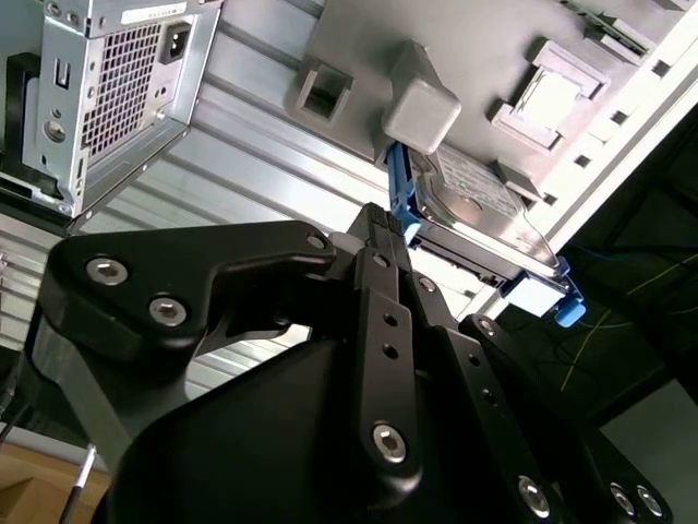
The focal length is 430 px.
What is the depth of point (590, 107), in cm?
32.1
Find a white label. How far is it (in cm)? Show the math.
Pixel: (466, 177)
Edges: (439, 161), (517, 208)
Size in the image = √((517 − 439)² + (208 − 161)²) = 91 px
True size ≈ 6.1 cm
Depth = focal length × true size ÷ size in the image = 430 × 6.1 ÷ 91 = 28.8 cm
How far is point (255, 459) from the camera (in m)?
0.061
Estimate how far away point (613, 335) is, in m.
1.503
